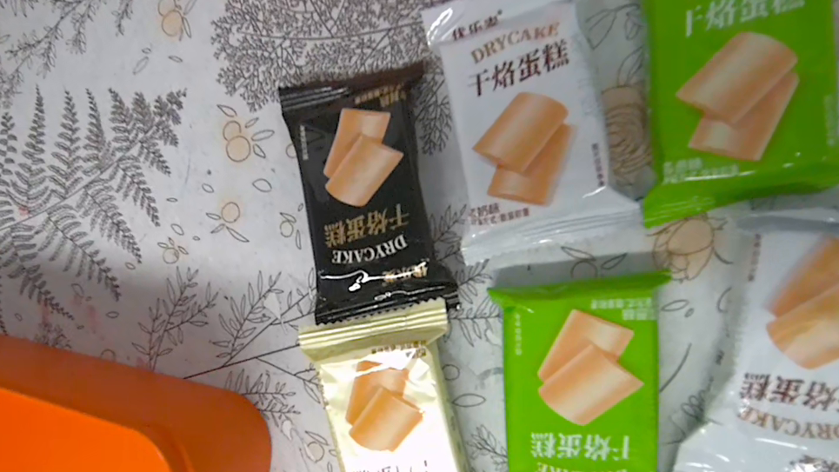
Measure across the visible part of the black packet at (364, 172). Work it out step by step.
Actual size ≈ 7.9 cm
Endpoints: (350, 77), (385, 308)
Size in the image = √((385 - 350)² + (308 - 77)²) = 234 px
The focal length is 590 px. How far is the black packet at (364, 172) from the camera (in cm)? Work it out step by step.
Distance from the camera = focal length × actual size / size in the image = 590 × 7.9 / 234 = 19.9 cm
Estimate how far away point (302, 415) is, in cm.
23.2
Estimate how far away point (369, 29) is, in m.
0.21
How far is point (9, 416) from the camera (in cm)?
28.6
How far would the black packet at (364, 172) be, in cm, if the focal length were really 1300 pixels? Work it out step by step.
Distance from the camera = focal length × actual size / size in the image = 1300 × 7.9 / 234 = 43.9 cm
